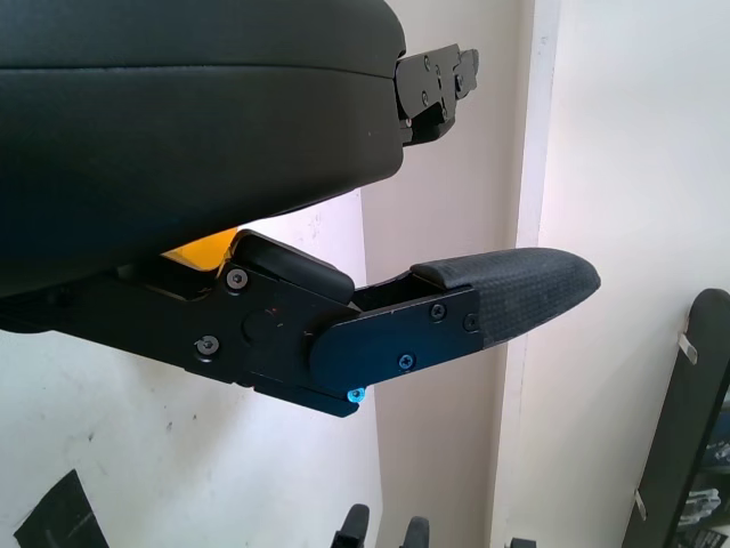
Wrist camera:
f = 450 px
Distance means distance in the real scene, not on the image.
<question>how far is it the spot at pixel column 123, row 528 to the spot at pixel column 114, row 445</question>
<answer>45 millimeters.</answer>
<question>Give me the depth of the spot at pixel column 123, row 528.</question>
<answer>232 millimeters.</answer>
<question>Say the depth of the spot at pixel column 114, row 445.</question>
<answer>227 millimeters.</answer>
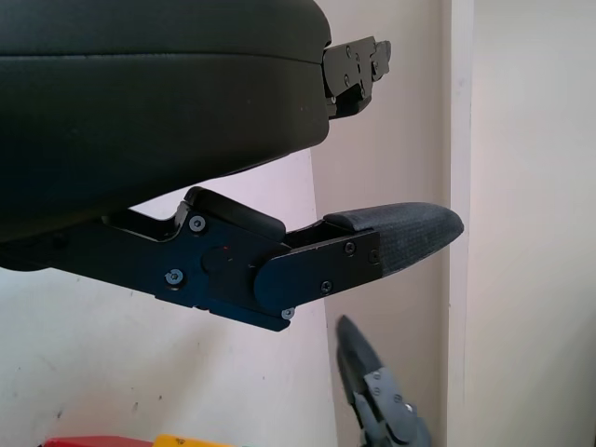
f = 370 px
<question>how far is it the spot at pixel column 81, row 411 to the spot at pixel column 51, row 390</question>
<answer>25 millimeters.</answer>
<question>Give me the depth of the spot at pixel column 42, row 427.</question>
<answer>193 millimeters.</answer>
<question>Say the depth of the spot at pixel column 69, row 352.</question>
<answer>207 millimeters.</answer>
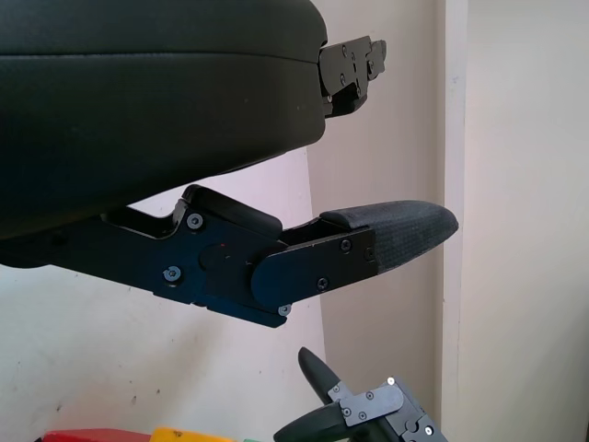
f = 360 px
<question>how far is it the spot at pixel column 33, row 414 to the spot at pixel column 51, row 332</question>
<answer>41 millimeters.</answer>
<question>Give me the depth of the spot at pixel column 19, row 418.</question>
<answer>184 millimeters.</answer>
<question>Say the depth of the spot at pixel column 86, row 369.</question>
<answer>216 millimeters.</answer>
